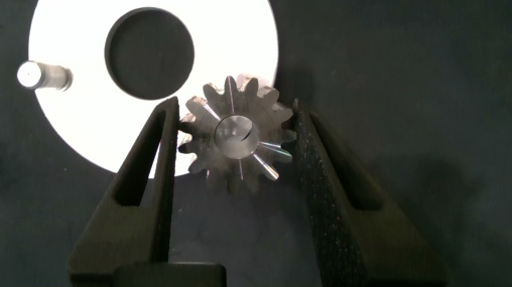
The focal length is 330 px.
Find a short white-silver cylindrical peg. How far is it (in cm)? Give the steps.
Location: (38, 75)
Opposite edges: (17, 72), (71, 81)
Apparent size = sqrt((71 - 17)^2 + (81 - 72)^2) = 55 px
True size: about 2.8 cm
Distance from the camera = focal length * true size / apparent size = 330 * 2.8 / 55 = 16.8 cm
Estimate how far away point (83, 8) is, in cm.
17.9
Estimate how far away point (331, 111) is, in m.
0.18
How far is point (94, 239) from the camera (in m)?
0.07
